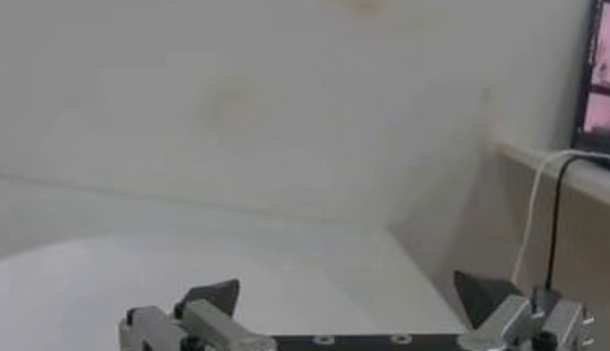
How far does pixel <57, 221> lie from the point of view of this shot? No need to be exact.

~23 in

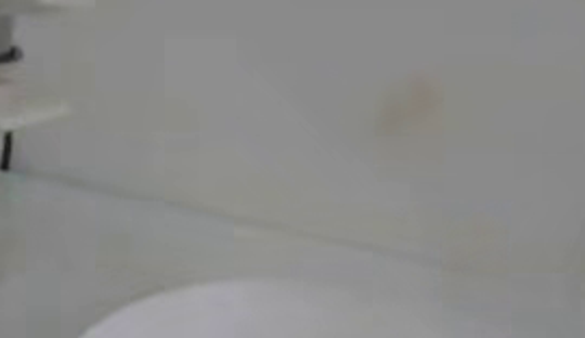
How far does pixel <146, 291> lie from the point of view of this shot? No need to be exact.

~20 in

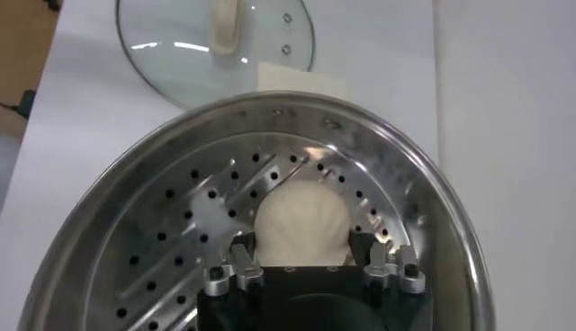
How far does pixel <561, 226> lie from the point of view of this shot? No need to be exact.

~15 in

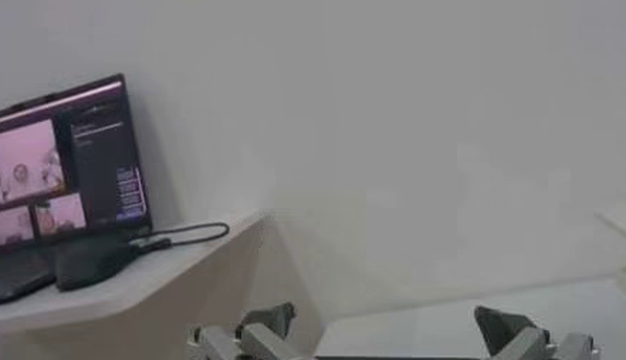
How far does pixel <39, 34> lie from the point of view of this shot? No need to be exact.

~34 in

